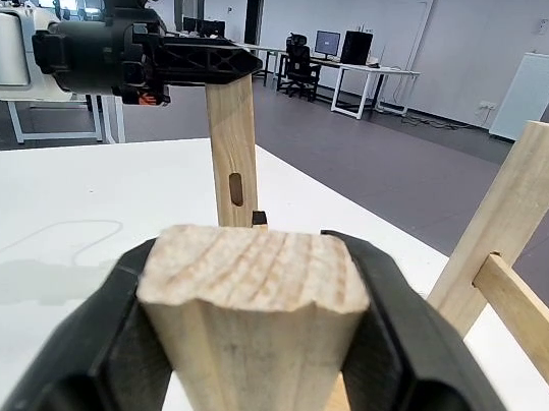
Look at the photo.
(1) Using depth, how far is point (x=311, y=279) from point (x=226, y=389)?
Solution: It comes to 3.6 centimetres.
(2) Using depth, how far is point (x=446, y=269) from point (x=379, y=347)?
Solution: It comes to 19.6 centimetres.
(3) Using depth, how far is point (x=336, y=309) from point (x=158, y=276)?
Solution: It comes to 3.8 centimetres.
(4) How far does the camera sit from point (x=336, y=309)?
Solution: It's 6.2 centimetres away.
